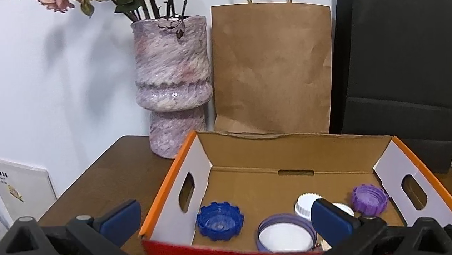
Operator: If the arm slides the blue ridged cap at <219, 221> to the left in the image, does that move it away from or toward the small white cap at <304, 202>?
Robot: away from
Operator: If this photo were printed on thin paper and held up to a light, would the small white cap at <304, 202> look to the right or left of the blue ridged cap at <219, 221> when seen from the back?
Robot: left
